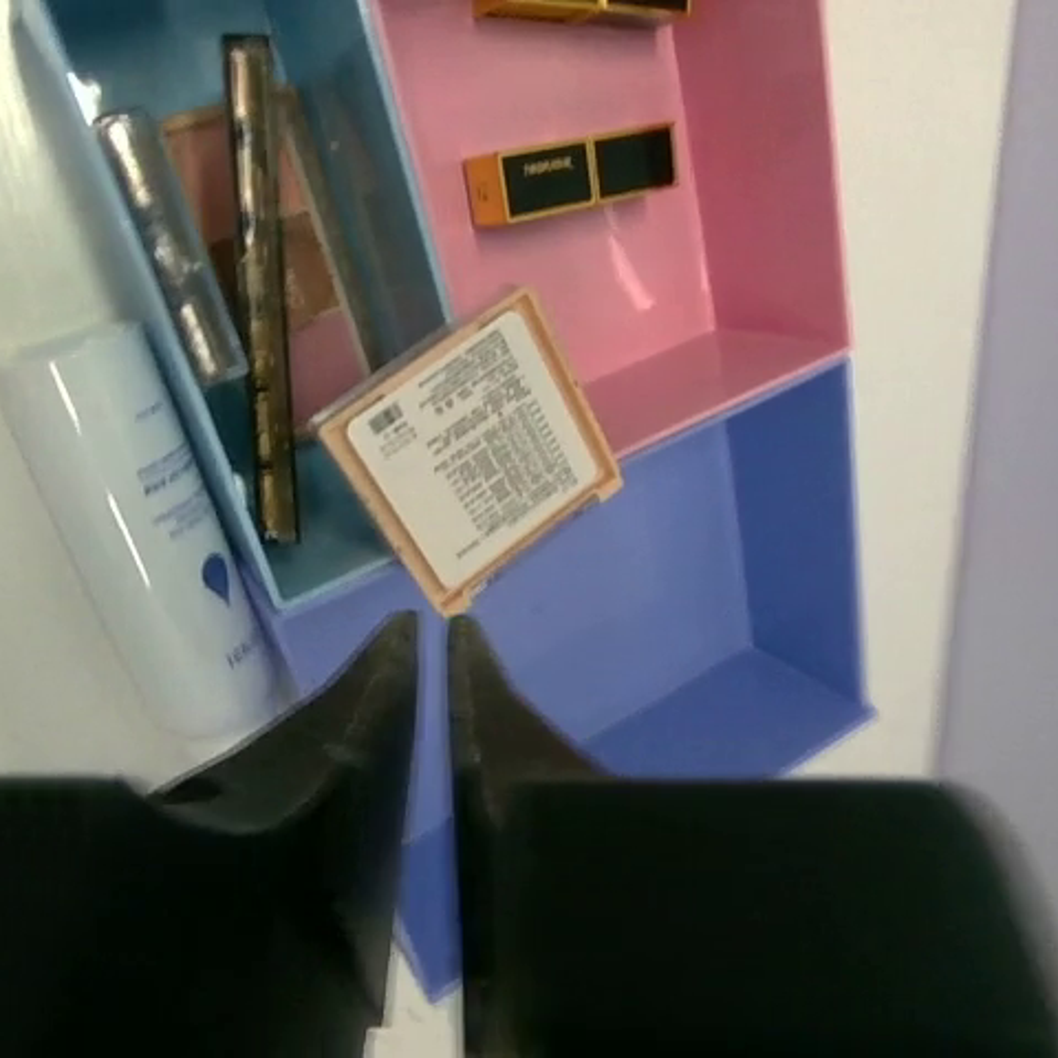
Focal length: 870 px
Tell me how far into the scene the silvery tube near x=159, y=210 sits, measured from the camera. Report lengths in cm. 20.0 cm
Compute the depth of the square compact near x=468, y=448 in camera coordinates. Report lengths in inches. 9.4 in
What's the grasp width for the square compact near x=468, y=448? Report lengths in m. 0.070 m
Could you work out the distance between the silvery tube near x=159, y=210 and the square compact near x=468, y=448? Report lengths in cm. 9.7 cm
